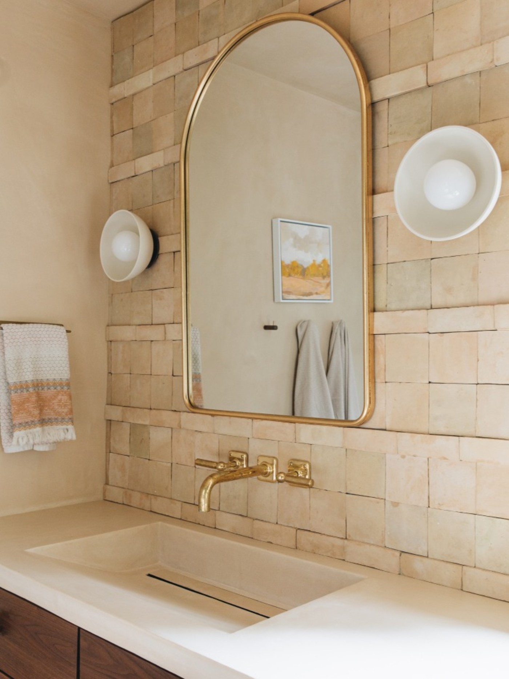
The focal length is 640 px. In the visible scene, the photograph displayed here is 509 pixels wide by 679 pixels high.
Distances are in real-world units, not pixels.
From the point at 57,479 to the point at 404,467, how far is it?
1.18 m

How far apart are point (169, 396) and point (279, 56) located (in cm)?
103

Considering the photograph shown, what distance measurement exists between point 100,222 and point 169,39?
0.63m

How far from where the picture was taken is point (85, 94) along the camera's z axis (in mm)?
2193

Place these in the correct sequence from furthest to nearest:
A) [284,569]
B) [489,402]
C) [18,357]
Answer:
[18,357], [284,569], [489,402]

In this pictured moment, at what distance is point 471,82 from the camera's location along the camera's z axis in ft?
4.48

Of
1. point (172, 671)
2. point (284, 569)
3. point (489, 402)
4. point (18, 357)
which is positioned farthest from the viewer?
point (18, 357)

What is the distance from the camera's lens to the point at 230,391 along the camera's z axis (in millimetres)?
1808

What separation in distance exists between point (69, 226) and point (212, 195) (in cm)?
56

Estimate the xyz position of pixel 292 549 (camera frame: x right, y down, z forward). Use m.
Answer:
(0.10, 0.54, 1.64)

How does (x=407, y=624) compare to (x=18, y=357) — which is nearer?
(x=407, y=624)

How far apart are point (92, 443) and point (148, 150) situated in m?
1.00

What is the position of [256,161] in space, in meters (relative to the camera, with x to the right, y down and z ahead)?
(0.00, -0.48, 1.74)

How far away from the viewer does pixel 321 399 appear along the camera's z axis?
5.23 feet

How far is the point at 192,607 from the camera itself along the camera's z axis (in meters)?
1.52

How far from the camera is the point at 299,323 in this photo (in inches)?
64.1

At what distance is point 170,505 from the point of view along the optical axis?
77.9 inches

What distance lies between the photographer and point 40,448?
1.95 metres

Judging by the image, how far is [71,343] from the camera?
2.14 m

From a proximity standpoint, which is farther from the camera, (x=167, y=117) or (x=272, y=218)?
(x=167, y=117)

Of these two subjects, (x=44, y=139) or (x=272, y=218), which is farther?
(x=44, y=139)

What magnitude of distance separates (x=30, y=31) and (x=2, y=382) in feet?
3.63

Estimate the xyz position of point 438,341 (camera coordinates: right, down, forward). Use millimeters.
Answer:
(402, 4, 1409)
